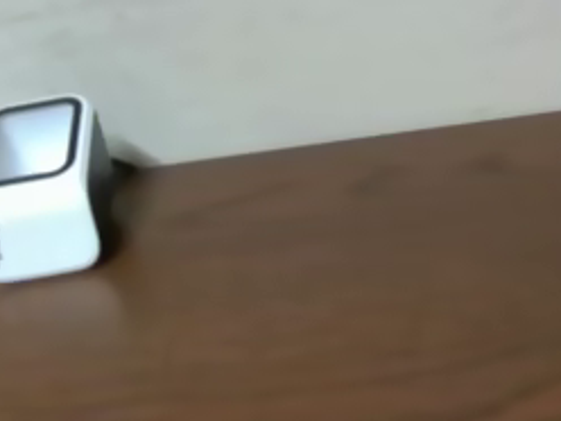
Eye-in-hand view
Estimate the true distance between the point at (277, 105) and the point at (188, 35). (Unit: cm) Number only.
8.9
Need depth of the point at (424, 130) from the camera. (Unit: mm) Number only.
613
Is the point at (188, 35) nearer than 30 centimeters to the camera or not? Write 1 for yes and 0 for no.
0
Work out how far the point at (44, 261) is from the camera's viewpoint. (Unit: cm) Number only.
49.7
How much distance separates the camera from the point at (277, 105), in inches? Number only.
24.2
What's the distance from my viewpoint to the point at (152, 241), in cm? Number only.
52.5
